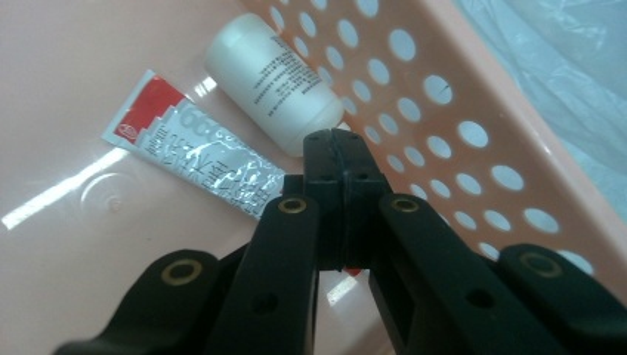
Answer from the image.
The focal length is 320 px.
**Question:** Estimate how far from the lens the basket wall at (472, 95) is.
**Answer:** 0.077 m

**Question:** Estimate how far from the lens the surface at (114, 33) is.
**Answer:** 0.136 m

**Question:** Estimate how far from the lens the surface at (512, 59) is.
**Answer:** 0.168 m

**Question:** Estimate how far from the lens the white bottle at (274, 82) is.
**Answer:** 0.116 m

**Question:** Estimate how far from the lens the surface at (315, 92) is.
**Answer:** 0.118 m

